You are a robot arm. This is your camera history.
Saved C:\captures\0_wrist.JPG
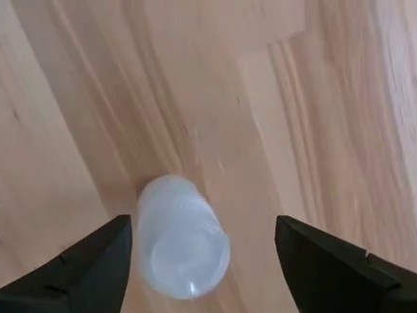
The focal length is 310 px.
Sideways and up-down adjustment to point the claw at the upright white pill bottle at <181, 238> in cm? Adjust 0.9 centimetres to the left and 1.0 centimetres down.
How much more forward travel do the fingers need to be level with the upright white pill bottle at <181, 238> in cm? I'd say 0.8 centimetres.
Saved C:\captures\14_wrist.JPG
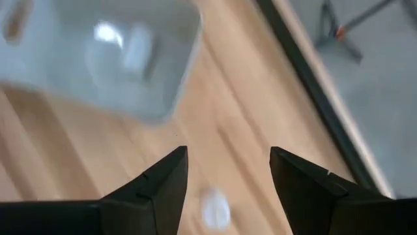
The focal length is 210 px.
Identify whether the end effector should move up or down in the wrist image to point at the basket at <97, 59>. Should be up.
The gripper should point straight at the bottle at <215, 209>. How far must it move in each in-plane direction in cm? Move 0.6 centimetres to the left and 17.0 centimetres down.
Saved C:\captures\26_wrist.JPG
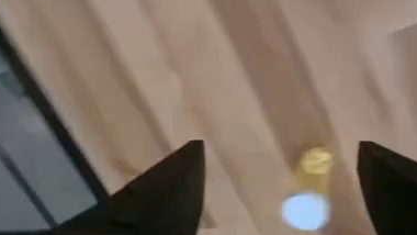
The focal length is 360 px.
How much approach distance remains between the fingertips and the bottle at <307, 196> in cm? 9.6 centimetres in the pointing direction.
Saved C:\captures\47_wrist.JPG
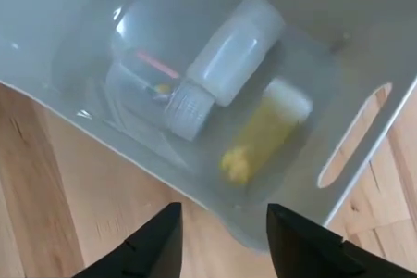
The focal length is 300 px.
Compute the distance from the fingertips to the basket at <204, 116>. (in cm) Roughly 9.9 centimetres.
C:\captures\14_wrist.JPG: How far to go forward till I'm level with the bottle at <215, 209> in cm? Around 13.9 centimetres forward.
